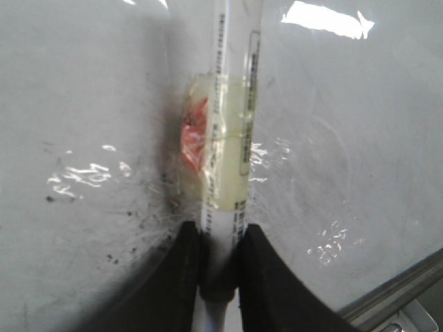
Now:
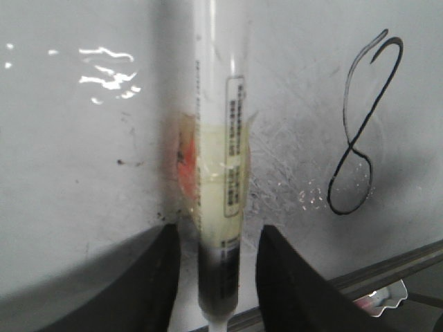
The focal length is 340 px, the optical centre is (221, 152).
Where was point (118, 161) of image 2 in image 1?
[47, 201]
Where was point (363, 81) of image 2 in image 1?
[303, 90]
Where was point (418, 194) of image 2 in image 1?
[400, 199]
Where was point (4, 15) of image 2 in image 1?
out of view
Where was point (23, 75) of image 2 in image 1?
out of view
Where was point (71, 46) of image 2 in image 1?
out of view
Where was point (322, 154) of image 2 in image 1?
[283, 168]
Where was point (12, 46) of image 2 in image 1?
out of view
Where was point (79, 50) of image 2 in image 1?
out of view
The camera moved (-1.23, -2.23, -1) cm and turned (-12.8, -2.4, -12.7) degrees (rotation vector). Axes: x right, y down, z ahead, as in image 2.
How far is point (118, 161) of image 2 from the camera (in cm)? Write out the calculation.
Match in image 1: (47, 201)
Lens distortion: small
Without the rotation = (47, 201) rotated by (12.8, 2.4, 12.7) degrees = (66, 88)
Disparity in y = 88 − 161 = -73 px
Pixels from centre = 88 − 152 = -64 px
Depth = (focal length × move down − pixels from centre × move ahead) / disparity = (340 × (-2.23) − (-64) × (-1)) / (-73) = (-758.2 − 64) / (-73) = -822.2 / (-73) = 11.3 cm
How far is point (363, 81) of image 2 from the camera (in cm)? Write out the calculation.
Match in image 1: (303, 90)
Lens distortion: small
Without the rotation = (303, 90) rotated by (12.8, 2.4, 12.7) degrees = (345, 30)
Disparity in y = 30 − 81 = -51 px
Pixels from centre = 30 − 152 = -122 px
Depth = (focal length × move down − pixels from centre × move ahead) / disparity = (340 × (-2.23) − (-122) × (-1)) / (-51) = (-758.2 − 122) / (-51) = -880.2 / (-51) = 17.3 cm
